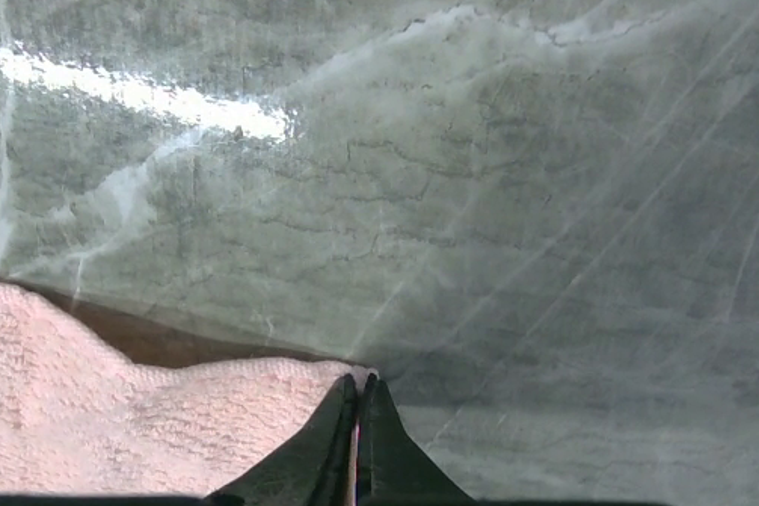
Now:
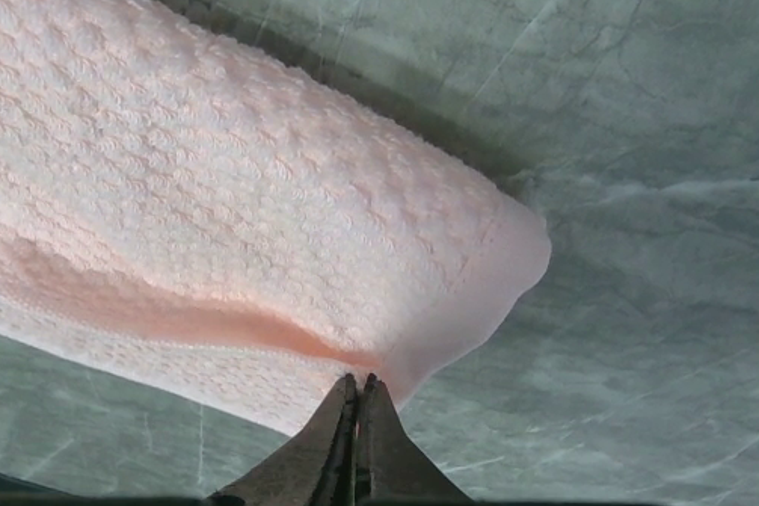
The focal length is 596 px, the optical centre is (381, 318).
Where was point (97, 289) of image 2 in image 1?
out of view
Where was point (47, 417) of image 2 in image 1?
out of view
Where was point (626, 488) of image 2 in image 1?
out of view
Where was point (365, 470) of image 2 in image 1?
on the gripper
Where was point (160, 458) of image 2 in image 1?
out of view
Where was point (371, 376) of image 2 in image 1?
on the gripper
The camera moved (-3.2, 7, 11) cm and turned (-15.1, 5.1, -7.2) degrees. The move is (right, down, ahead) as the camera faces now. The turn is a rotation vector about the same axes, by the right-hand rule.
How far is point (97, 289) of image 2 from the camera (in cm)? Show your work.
Same point in image 1: out of view, so can't triangulate
Estimated depth ≈ 16.6 cm
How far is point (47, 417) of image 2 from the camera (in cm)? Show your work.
Same point in image 1: out of view, so can't triangulate
Estimated depth ≈ 25.3 cm
